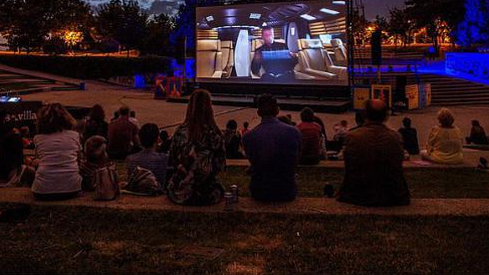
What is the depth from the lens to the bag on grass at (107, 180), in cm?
407.4
